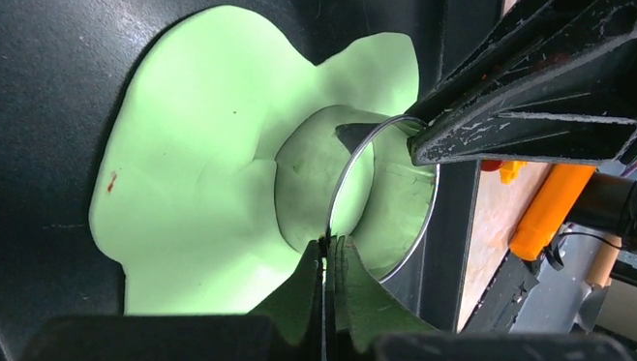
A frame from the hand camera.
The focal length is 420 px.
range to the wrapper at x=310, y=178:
14.8 cm
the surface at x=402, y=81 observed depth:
20.3 cm
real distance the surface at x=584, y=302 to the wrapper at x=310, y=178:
85.7 cm
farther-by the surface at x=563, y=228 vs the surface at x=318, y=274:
36.1 cm
